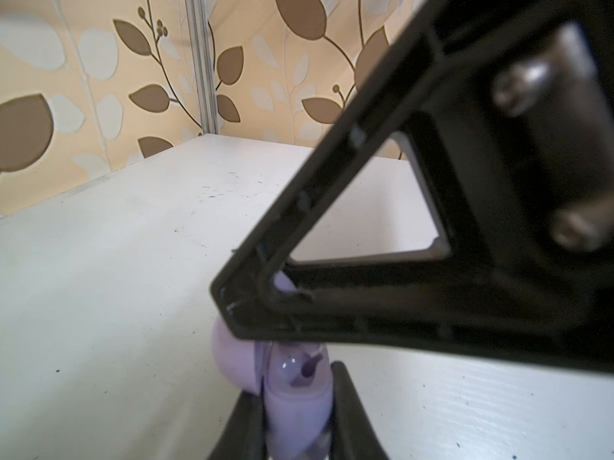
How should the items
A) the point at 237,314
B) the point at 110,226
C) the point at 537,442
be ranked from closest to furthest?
1. the point at 237,314
2. the point at 537,442
3. the point at 110,226

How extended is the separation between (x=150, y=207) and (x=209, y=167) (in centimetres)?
16.8

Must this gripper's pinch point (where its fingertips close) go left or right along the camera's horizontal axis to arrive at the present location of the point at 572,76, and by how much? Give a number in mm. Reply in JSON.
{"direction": "right", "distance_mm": 35}

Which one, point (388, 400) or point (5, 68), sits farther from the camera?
point (5, 68)

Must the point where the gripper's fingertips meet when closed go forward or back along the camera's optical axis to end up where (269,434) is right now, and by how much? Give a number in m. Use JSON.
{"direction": "back", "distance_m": 0.023}

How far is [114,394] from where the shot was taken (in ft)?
0.554

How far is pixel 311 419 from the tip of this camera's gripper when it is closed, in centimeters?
2.7

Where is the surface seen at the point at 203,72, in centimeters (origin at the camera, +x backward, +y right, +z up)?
(-67.5, -27.7, 39.2)

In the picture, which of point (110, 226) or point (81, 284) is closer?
point (81, 284)

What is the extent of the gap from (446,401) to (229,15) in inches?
31.68

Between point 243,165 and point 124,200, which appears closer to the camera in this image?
point 124,200

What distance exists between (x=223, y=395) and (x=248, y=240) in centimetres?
16.2

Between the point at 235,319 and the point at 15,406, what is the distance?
0.698 ft

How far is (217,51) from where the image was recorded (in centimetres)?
67.1

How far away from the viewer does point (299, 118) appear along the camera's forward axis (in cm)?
70.0

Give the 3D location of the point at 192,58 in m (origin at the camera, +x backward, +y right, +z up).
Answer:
(-0.650, -0.296, 0.412)

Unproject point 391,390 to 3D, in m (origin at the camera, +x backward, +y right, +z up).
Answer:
(-0.186, 0.060, -0.107)

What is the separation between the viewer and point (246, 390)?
0.072m

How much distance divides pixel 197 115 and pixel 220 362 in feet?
2.519

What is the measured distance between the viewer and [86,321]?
0.695 ft

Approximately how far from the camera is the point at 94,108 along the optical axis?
442 millimetres

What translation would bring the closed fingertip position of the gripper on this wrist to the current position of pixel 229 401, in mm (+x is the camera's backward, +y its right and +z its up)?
(-77, -49, -57)

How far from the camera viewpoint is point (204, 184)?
44.3cm

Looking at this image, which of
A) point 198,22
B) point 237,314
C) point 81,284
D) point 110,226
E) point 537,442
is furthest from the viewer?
point 198,22

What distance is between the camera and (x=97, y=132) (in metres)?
0.456

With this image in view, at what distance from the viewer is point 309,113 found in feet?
2.256

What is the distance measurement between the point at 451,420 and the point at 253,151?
1.861ft
